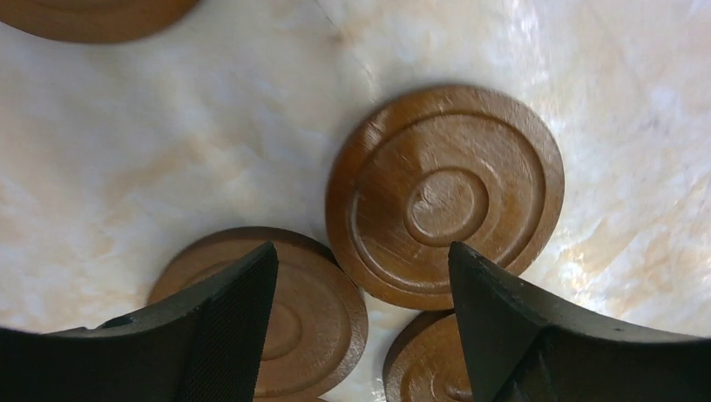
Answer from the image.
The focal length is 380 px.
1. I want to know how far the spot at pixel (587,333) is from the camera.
2.4 inches.
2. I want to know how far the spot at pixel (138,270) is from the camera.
7.1 inches.
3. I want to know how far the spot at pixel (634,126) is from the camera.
6.7 inches.
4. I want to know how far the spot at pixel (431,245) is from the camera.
7.0 inches.
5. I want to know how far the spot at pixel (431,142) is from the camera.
6.3 inches.
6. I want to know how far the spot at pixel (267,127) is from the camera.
6.2 inches.
